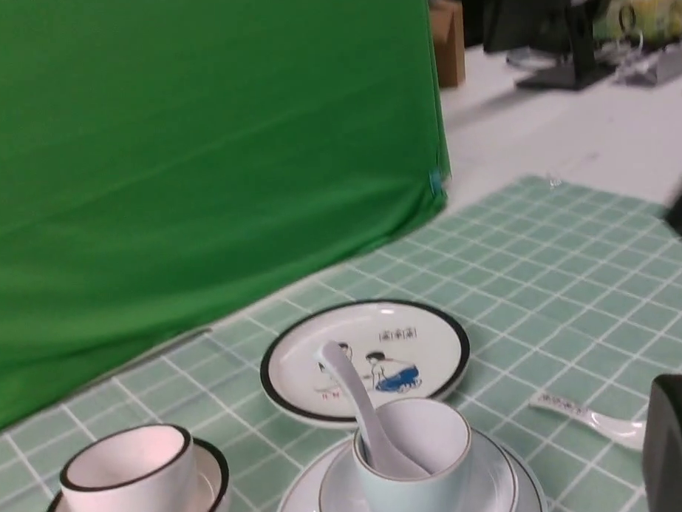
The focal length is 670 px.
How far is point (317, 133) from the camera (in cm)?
77.2
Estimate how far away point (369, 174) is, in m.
0.842
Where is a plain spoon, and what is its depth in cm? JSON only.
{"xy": [390, 462], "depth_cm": 42.3}
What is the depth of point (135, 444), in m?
0.448
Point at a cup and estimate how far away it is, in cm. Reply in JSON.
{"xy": [124, 484], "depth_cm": 38.7}
